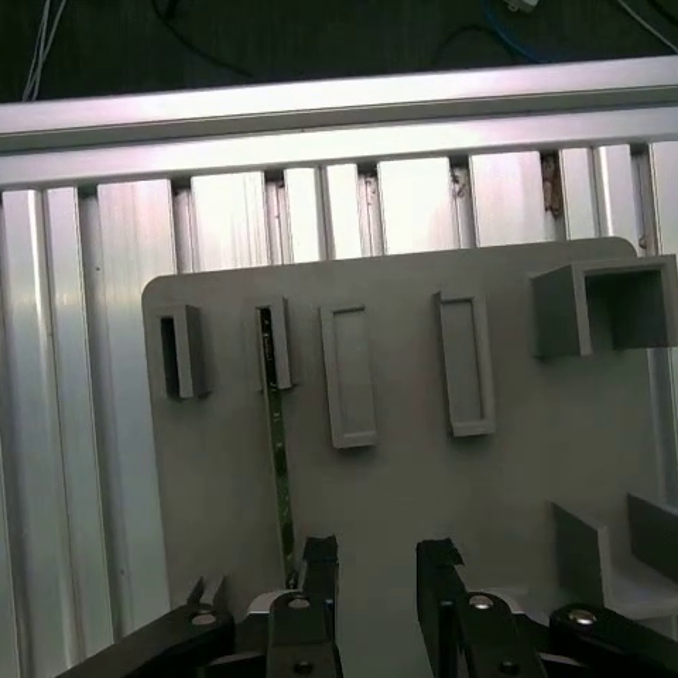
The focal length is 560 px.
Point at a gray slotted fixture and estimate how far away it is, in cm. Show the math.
Position in the image: (434, 424)
Edge pixels: (160, 487), (652, 442)
Span in pixels = √((652 - 160)² + (487 - 442)²) = 494 px
Physical span ≈ 20.5 cm
Distance from the camera = focal length × physical span / span in pixels = 560 × 20.5 / 494 = 23.2 cm
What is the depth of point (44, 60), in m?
1.062
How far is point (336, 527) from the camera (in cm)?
22.8
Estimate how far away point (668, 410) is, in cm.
24.0
